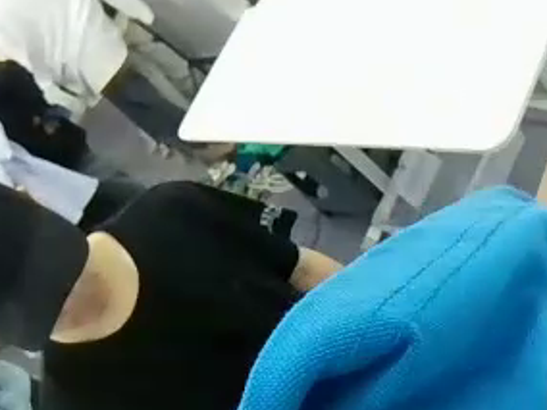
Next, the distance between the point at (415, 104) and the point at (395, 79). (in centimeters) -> Close to 11.0 centimeters.
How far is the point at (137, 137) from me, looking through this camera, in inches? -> It's 129.1 inches away.
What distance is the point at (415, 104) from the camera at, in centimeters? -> Its depth is about 134.8 centimeters.
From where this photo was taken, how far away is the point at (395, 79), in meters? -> Around 1.434 meters.
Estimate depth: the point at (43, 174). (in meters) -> About 2.252 meters.
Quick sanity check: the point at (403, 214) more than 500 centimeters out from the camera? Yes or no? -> No.
